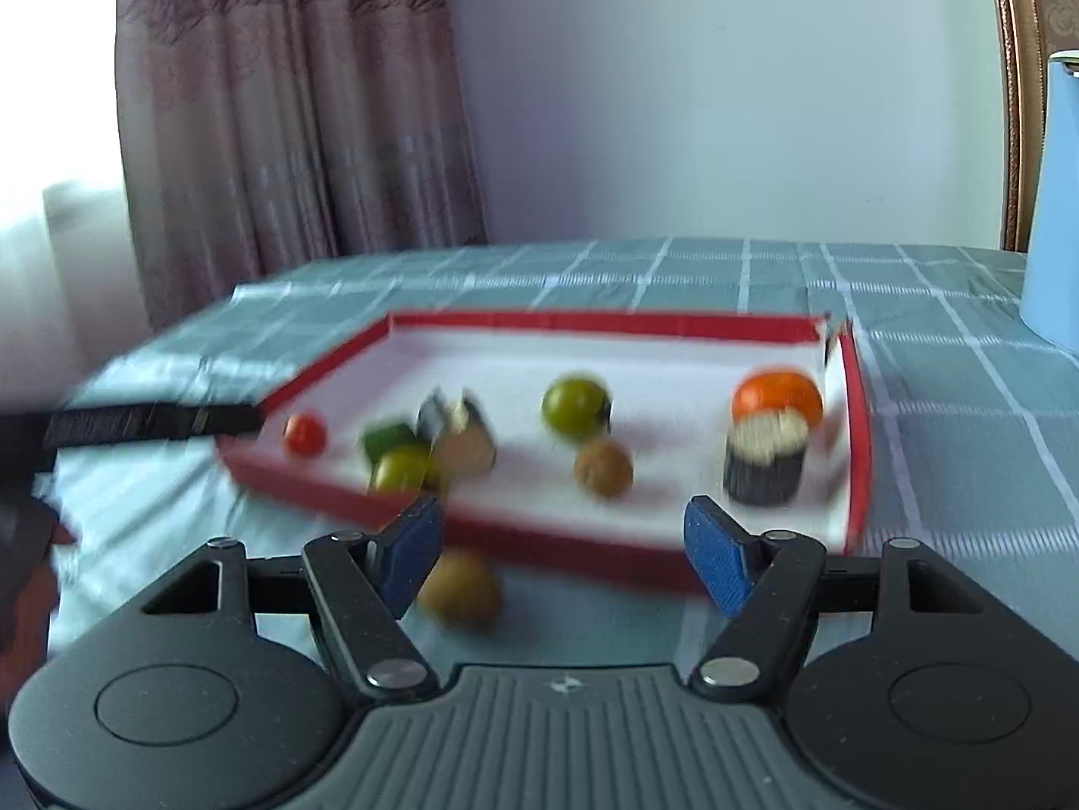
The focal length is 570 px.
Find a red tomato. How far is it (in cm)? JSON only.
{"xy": [304, 435], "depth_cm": 29.4}
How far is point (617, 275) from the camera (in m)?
0.538
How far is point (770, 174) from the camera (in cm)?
101.1
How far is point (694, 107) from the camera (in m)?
1.035
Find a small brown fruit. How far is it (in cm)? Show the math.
Position in the image: (603, 467)
Opposite edges: (582, 447), (627, 491)
Apparent span = sqrt((627 - 582)^2 + (491 - 447)^2) = 63 px
Actual span ≈ 2.7 cm
Distance = focal length * actual span / apparent span = 570 * 2.7 / 63 = 24.4 cm
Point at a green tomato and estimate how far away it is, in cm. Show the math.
Position in the image: (575, 405)
Opposite edges: (541, 409), (610, 409)
Apparent span = 610 - 541 = 69 px
Actual span ≈ 3.4 cm
Distance = focal length * actual span / apparent span = 570 * 3.4 / 69 = 28.1 cm
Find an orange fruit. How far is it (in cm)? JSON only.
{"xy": [777, 395], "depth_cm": 24.8}
